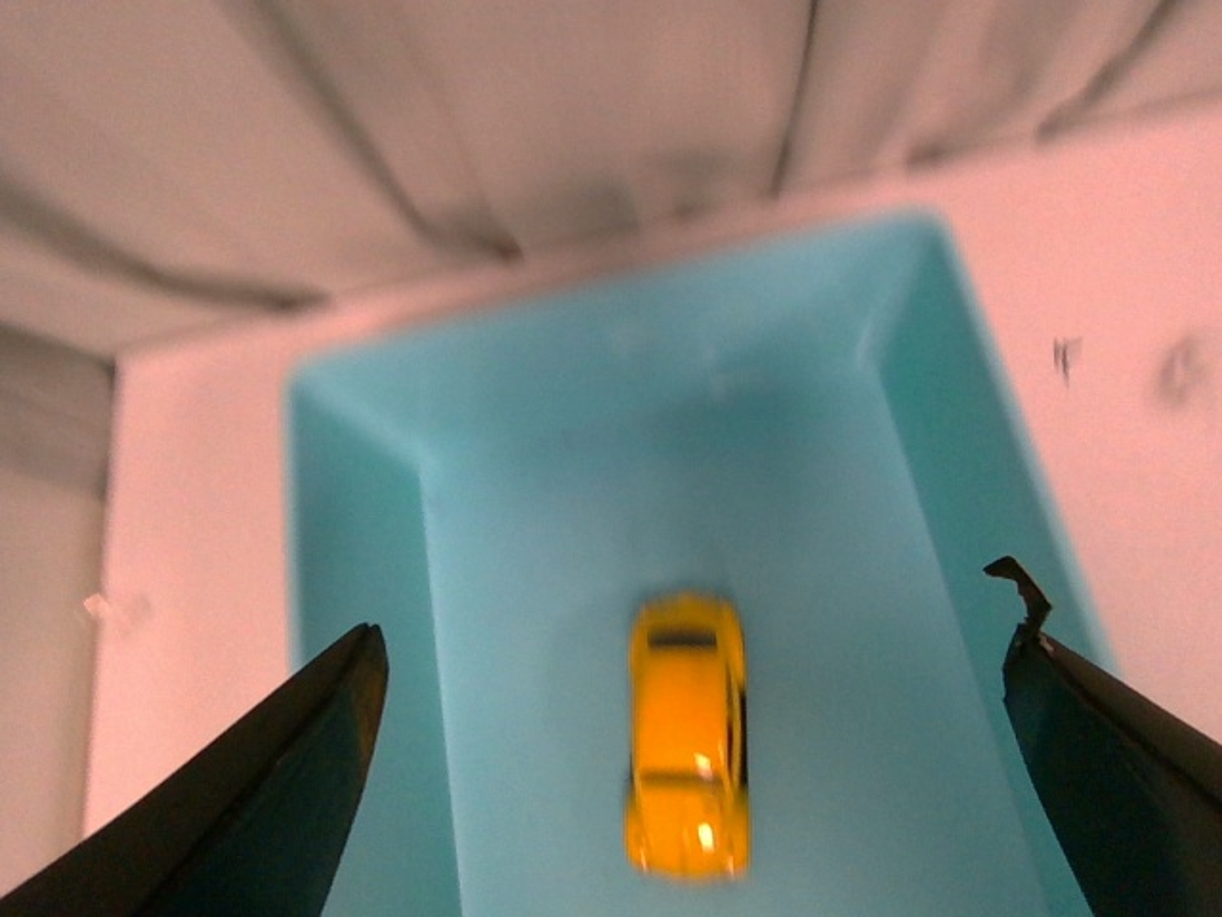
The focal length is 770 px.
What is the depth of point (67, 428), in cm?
38.8
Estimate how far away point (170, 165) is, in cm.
28.1
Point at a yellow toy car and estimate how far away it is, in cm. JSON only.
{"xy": [684, 812], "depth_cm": 26.9}
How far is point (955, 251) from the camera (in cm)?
26.7
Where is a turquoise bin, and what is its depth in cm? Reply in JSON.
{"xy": [774, 425], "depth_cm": 35.5}
